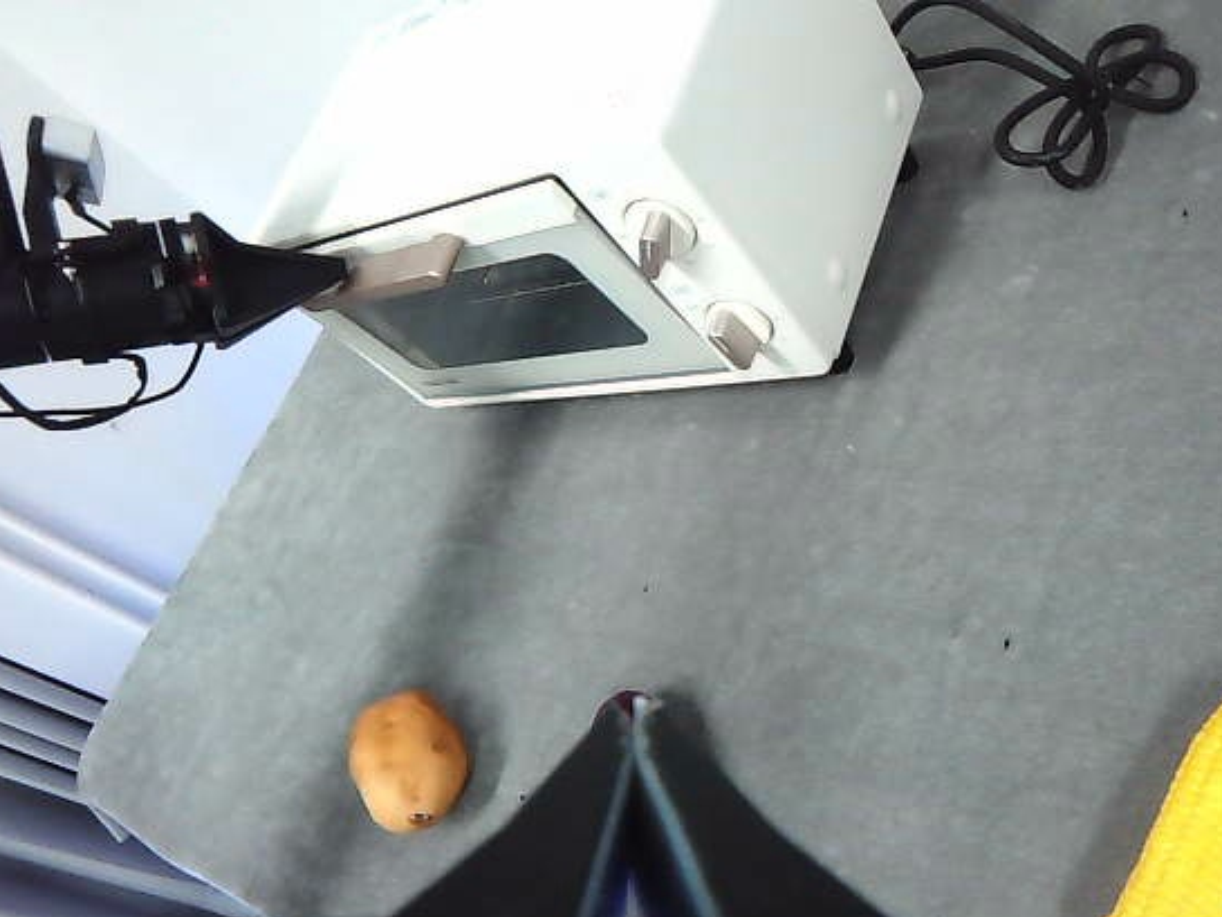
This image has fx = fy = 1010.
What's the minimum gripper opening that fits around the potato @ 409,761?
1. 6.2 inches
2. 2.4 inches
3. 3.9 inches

2

